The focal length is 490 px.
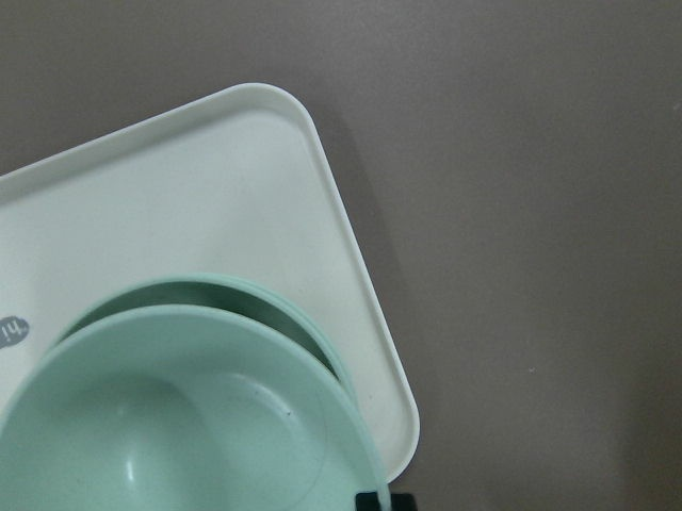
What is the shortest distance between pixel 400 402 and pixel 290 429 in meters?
0.071

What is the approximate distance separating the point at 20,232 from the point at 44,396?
13.1 centimetres

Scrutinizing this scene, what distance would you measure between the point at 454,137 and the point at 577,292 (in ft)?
0.339

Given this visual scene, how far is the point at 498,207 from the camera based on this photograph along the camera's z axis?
260mm

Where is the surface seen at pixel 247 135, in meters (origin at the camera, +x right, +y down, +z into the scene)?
(-0.051, -0.064, 0.268)

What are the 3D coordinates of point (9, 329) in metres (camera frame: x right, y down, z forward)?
(-0.187, 0.042, 0.275)

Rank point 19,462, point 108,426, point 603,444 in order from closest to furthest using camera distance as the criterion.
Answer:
point 19,462 < point 108,426 < point 603,444

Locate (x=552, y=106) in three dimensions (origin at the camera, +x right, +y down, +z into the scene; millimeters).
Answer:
(111, -78, 259)

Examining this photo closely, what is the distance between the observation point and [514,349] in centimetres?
25.8

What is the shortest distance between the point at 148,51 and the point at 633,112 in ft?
0.866

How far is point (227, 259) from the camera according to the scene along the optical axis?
0.267 m

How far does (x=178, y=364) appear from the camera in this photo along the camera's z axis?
207 mm

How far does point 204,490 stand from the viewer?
8.38 inches

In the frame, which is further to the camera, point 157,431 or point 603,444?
point 603,444

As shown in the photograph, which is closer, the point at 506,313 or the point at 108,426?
the point at 108,426

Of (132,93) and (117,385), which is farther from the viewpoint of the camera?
(132,93)

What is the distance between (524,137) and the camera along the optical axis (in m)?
0.260

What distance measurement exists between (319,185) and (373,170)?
0.100ft

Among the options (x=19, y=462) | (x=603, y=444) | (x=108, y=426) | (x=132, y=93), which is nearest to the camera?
(x=19, y=462)

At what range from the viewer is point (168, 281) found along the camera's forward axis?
10.54 inches

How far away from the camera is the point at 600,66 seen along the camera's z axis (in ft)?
0.847

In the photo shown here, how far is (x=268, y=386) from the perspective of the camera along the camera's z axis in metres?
0.213

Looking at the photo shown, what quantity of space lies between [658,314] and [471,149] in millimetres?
128
